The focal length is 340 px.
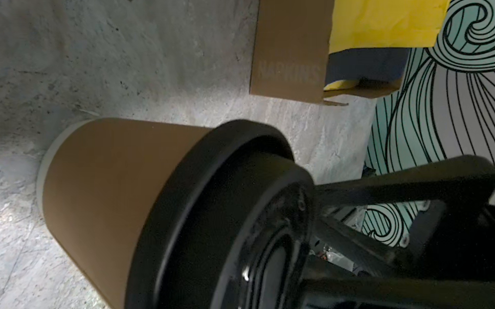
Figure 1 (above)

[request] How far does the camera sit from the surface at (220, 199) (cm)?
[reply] 9.4
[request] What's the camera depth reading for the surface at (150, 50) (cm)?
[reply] 18.5
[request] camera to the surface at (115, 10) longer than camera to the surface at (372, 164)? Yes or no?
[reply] no
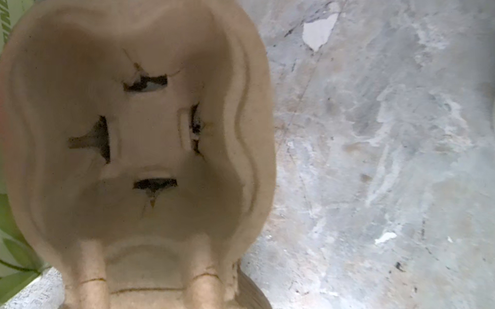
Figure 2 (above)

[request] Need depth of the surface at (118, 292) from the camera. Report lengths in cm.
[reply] 12.4
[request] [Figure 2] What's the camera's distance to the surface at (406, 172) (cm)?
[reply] 21.0
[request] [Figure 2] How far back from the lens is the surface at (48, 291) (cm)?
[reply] 19.6
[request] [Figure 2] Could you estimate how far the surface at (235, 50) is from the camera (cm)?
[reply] 12.5
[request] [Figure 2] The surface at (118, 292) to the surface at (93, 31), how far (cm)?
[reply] 9.5
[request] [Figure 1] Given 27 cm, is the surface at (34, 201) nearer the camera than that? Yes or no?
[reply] yes
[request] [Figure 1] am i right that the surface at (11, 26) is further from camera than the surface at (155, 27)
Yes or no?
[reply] no
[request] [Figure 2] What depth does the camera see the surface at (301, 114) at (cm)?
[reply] 20.5
